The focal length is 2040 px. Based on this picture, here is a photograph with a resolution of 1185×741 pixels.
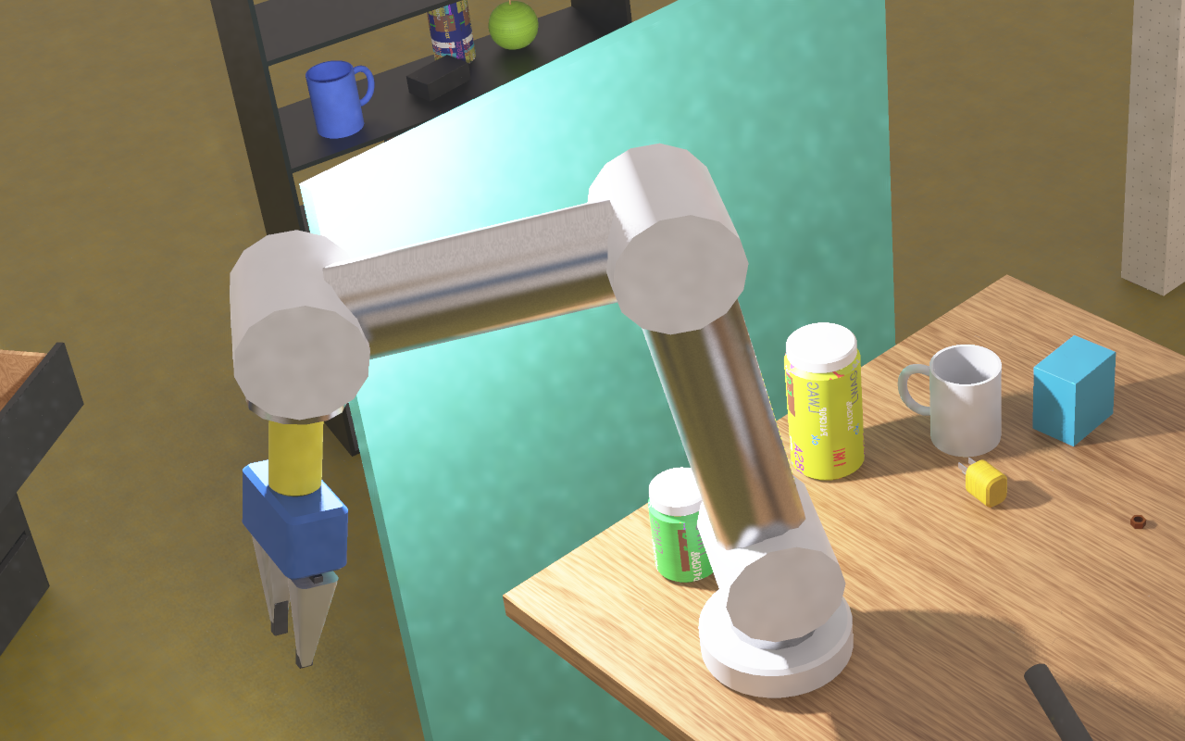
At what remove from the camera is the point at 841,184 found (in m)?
2.382

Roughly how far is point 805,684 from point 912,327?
1718 millimetres

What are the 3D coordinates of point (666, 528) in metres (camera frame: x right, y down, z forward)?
(0.070, 0.149, 1.928)

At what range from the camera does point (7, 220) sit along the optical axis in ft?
13.496

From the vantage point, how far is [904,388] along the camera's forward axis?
6.899 ft

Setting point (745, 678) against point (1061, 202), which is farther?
point (1061, 202)

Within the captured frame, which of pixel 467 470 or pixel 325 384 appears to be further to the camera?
pixel 467 470

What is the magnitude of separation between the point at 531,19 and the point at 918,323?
33.11 inches

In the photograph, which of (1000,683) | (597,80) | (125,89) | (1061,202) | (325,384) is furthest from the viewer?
(125,89)

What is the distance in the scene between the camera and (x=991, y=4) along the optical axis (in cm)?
440.6

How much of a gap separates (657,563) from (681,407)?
1.093 feet

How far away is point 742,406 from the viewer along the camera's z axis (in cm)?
167.3

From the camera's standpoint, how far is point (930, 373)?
2054 millimetres

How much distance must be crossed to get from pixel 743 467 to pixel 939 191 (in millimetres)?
2207

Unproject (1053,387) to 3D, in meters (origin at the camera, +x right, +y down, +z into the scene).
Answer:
(0.463, 0.017, 2.051)

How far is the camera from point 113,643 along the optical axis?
9.967ft

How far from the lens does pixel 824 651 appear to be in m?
1.823
